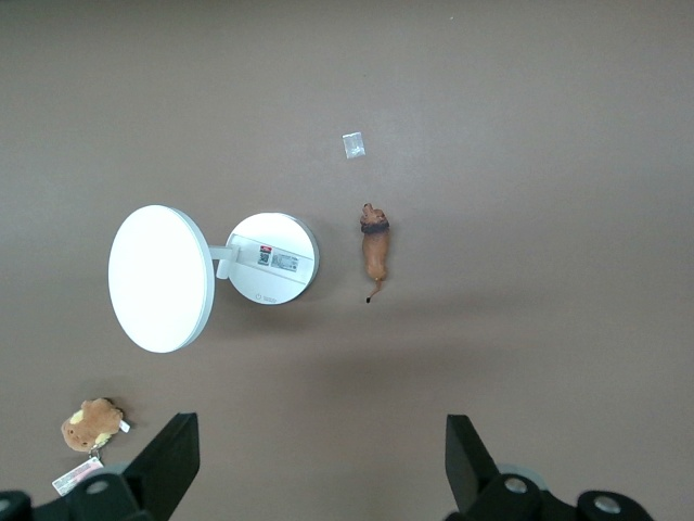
Could you estimate how far pixel (x=369, y=407) is from the camera? Answer in cm. A rough figure will do. Answer: 58 cm
Could you tell me how far apart pixel (x=527, y=258) and pixel (x=232, y=309) really are? Answer in cm. A rough figure will do. Answer: 40 cm
Depth of pixel (x=566, y=314) from the viewer? Answer in cm. A rough figure will do. Answer: 54 cm
What's the distance from my viewpoint to pixel (x=232, y=309)? Answer in cm. A rough figure will do. Answer: 58 cm
From this vantage point, how far off is pixel (x=527, y=258)? Answer in cm. A rough figure will do. Answer: 54 cm
